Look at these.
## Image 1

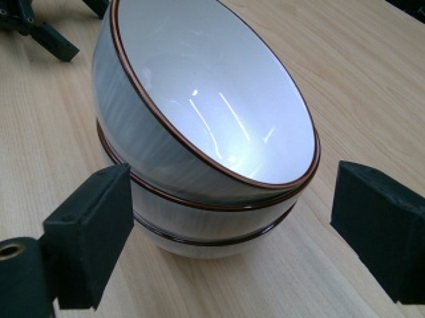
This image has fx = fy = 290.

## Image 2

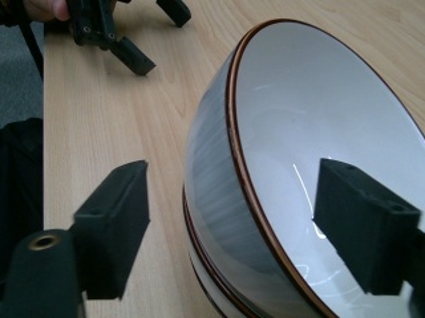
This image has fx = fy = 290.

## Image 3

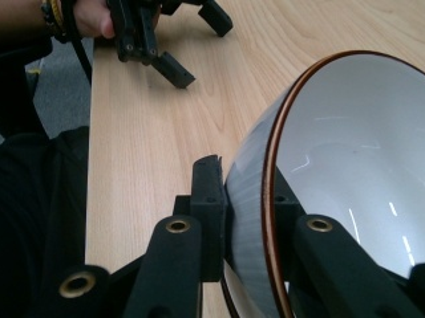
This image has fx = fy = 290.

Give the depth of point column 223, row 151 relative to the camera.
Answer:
9.8 inches
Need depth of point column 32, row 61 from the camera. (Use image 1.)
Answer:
11.8 inches
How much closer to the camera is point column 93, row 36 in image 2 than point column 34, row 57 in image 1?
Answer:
2.0 inches
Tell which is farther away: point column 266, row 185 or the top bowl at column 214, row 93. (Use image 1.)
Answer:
the top bowl at column 214, row 93
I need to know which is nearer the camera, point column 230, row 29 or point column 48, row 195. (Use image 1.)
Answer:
point column 230, row 29
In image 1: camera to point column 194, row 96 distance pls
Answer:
7.2 inches
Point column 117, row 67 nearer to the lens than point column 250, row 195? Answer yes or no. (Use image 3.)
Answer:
no
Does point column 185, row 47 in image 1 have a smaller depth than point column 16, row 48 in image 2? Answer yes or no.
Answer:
yes
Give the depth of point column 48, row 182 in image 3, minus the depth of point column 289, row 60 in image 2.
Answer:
6.7 inches
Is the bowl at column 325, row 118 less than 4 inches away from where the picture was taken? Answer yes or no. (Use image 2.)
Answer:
no
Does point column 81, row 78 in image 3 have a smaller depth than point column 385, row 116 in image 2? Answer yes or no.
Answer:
no
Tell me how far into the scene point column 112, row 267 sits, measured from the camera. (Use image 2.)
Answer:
2.7 inches
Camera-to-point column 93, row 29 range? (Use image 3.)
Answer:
12.3 inches
